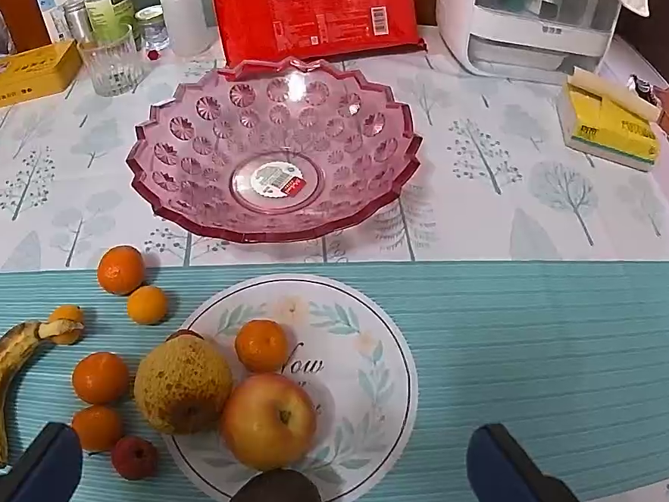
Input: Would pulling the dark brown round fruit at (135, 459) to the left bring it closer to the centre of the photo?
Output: no
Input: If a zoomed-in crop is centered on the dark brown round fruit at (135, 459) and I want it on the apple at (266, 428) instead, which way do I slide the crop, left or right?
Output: right
